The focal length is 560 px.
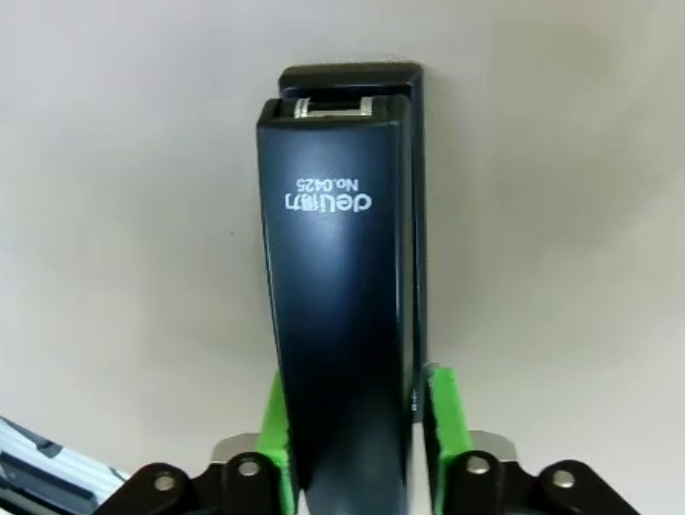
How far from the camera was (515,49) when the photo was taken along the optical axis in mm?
114

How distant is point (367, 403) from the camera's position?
0.119 metres

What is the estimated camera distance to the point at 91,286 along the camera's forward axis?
0.182 metres

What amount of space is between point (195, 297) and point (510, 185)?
103 mm

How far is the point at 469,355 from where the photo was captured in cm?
17.0

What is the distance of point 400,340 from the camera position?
0.367 feet

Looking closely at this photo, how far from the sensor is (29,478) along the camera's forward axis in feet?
2.010

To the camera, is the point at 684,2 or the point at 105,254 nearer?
the point at 684,2

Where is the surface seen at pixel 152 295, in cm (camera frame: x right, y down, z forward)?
(-6.3, 1.3, 17.8)

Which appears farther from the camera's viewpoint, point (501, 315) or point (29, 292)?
point (29, 292)

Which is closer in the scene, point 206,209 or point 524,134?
point 524,134

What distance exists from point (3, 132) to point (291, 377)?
0.390 ft

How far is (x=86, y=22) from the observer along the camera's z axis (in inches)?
4.92

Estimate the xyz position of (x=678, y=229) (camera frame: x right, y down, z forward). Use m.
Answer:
(0.091, -0.007, 0.132)

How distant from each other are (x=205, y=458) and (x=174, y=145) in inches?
5.99

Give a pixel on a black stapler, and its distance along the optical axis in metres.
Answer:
(338,297), 0.107 metres

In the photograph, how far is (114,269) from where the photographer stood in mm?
175
